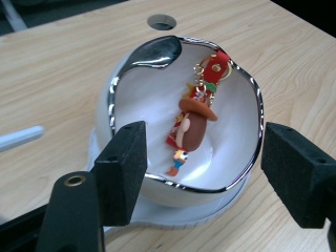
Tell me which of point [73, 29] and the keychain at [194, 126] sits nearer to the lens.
The keychain at [194, 126].
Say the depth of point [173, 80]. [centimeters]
21.1 cm.
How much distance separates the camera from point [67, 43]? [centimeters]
33.6 cm.
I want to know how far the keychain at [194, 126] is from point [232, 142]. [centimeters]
3.9 cm.
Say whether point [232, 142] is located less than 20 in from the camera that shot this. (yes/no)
Yes.
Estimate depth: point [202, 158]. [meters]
0.226 m.
